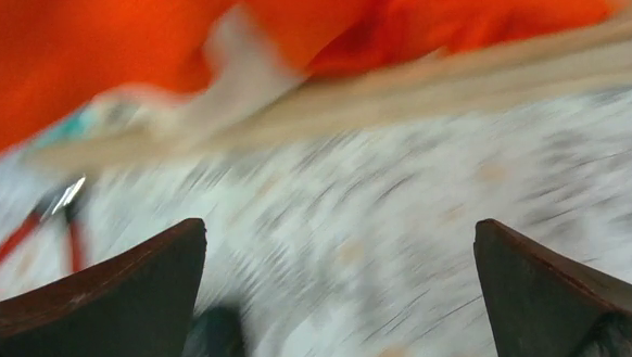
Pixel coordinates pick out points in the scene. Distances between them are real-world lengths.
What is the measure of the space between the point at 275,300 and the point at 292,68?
167 mm

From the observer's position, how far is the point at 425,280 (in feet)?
1.018

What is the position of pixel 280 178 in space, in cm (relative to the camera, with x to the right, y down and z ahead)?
(-2.9, 0.0, 39.3)

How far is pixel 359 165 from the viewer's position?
0.368 metres

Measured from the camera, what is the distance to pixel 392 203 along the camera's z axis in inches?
13.53

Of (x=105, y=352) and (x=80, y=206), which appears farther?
(x=80, y=206)

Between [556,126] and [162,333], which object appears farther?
[556,126]

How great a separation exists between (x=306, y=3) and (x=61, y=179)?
0.356 metres

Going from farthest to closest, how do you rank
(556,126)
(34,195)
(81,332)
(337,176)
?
(34,195) → (337,176) → (556,126) → (81,332)

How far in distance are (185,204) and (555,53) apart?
316 millimetres

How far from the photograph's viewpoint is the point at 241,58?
12.92 inches

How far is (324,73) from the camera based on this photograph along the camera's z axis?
34.2 centimetres

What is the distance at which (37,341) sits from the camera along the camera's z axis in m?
0.071

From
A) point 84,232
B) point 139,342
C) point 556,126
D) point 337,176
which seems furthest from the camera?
point 84,232

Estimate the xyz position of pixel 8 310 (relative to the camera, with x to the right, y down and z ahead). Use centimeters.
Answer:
(-5.1, 2.2, 8.1)

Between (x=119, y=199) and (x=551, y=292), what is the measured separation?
1.428ft

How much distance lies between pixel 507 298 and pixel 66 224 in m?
0.456

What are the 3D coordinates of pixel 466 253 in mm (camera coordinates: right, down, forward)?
(100, 50, 306)

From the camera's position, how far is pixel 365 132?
0.379 m

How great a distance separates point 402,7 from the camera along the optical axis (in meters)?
0.341

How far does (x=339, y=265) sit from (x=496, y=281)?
0.217 m

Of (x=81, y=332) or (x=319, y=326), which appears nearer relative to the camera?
(x=81, y=332)

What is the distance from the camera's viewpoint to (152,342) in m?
0.112
